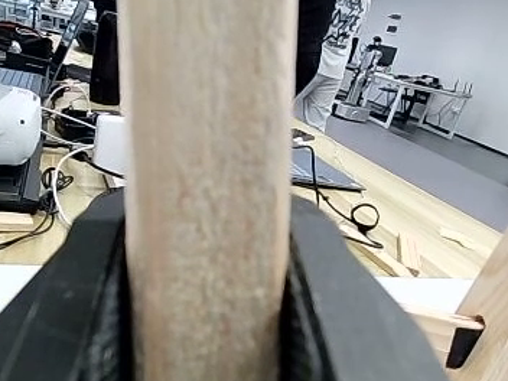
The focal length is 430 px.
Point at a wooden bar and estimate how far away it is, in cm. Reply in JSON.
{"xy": [205, 26], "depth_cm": 5.9}
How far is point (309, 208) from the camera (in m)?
0.078
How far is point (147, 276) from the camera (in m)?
0.064
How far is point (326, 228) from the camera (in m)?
0.073
